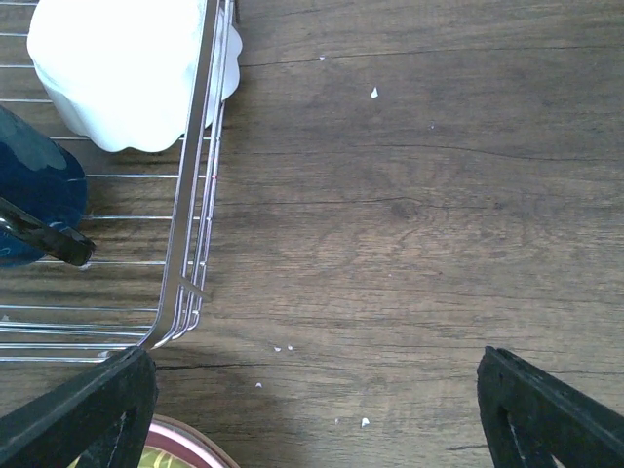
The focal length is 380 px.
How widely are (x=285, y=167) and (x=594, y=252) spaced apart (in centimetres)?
22.0

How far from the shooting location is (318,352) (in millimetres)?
246

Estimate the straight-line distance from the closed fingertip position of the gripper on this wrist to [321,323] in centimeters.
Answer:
15.8

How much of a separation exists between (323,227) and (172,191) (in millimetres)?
116

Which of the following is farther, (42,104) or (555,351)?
(42,104)

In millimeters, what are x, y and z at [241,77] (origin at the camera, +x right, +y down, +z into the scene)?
(-55, -126, 306)

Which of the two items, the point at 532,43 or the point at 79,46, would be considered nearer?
the point at 79,46

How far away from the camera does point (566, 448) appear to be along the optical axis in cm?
6.2

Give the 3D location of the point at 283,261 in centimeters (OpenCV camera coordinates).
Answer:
(-1.9, 1.9, 26.4)

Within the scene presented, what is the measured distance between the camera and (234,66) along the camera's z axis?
0.27 metres

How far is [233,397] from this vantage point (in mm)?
242

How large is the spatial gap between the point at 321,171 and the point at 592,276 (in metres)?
0.20

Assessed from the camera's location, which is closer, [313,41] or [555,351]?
[555,351]

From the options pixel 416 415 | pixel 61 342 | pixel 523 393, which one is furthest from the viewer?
pixel 61 342

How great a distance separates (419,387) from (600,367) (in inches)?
4.44

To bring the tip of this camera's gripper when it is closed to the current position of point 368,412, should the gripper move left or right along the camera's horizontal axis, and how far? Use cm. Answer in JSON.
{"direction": "right", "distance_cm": 3.4}

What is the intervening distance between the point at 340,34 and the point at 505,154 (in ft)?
0.53

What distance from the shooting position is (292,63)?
306 mm

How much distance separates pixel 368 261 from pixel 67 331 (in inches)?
8.33

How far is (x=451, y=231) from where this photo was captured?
263mm

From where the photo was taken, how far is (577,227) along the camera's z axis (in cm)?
25.8

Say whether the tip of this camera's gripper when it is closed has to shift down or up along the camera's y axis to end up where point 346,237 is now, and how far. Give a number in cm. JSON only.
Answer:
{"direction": "up", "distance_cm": 3.2}

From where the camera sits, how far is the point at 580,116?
0.28 m

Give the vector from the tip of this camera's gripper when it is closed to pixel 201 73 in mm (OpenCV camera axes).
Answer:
(-54, -112, 87)

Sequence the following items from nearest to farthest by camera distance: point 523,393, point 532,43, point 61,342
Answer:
point 523,393, point 61,342, point 532,43

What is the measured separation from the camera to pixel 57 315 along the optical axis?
262 millimetres

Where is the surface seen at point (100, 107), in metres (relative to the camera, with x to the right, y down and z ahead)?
(-0.128, -0.077, 0.231)
